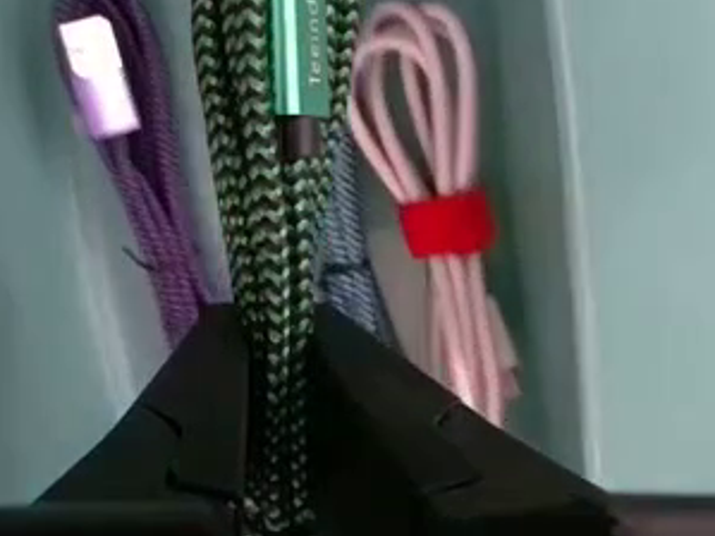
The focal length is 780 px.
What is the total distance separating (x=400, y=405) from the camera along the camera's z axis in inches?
3.06

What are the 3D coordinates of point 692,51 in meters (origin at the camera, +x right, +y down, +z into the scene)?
(0.078, -0.052, 0.200)

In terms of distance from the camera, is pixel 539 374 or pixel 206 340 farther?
pixel 539 374

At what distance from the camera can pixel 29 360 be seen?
0.221 metres

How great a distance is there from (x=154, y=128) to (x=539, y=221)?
0.335 feet

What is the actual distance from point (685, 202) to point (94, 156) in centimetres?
15.6

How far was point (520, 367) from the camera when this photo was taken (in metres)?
0.218

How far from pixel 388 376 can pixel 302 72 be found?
0.120 feet

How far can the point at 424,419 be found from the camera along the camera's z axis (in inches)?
2.95

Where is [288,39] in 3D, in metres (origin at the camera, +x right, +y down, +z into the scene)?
(-0.008, -0.027, 0.091)

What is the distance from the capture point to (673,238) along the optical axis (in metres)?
0.212

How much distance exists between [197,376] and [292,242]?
2.1 centimetres

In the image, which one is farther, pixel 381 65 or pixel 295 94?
pixel 381 65

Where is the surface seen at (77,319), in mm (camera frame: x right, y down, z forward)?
(-86, 16, 230)

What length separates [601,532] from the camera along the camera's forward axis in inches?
1.56

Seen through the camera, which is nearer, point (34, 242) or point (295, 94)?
point (295, 94)

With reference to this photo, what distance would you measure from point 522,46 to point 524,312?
0.068m

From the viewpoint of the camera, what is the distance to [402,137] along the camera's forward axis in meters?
0.193

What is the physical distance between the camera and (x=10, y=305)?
0.697 feet

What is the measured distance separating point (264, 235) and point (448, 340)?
0.111 m

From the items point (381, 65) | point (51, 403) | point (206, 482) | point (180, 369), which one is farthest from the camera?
point (51, 403)

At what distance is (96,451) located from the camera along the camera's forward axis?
0.065 meters

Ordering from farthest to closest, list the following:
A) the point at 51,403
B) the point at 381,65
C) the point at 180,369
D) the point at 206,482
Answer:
the point at 51,403 > the point at 381,65 > the point at 180,369 > the point at 206,482
